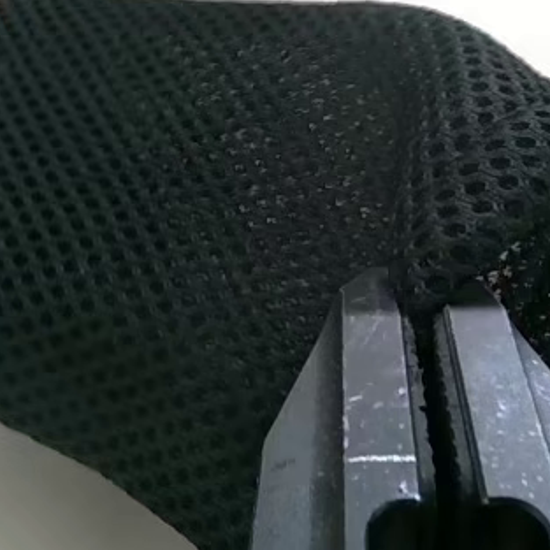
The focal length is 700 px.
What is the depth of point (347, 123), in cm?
11.2
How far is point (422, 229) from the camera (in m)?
0.081
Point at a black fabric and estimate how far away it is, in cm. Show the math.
Position in the image: (97, 224)
Endpoints: (94, 466), (342, 4)
Apparent size = sqrt((342 - 94)**2 + (466 - 4)**2) = 524 px
Actual size ~ 8.8 cm
Depth = focal length * actual size / apparent size = 700 * 8.8 / 524 = 11.8 cm
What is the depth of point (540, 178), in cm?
8.4
